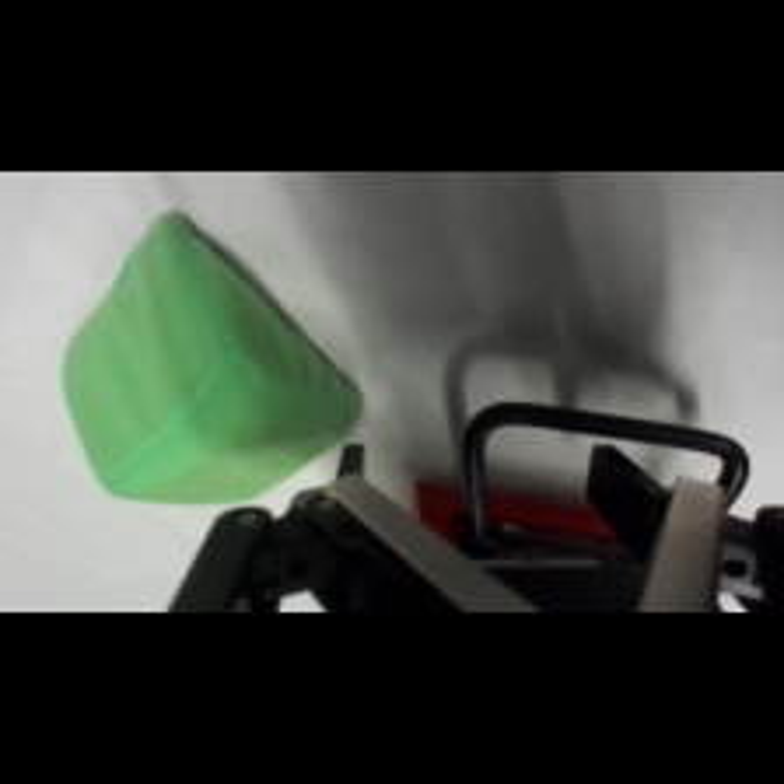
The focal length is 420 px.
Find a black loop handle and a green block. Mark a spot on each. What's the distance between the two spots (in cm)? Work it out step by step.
Black loop handle: at (736, 470), depth ≈ 14.2 cm
Green block: at (187, 386), depth ≈ 12.7 cm
Gap in the image plane ≈ 17.9 cm
Depth gap = 14.2 - 12.7 = 1.5 cm
Straight-line distance = sqrt(gap in the image plane^2 + depth gap^2) = sqrt(17.9^2 + 1.5^2) = 18.0 cm
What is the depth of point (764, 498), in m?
0.195
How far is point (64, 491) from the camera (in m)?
0.208
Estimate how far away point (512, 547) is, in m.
0.167
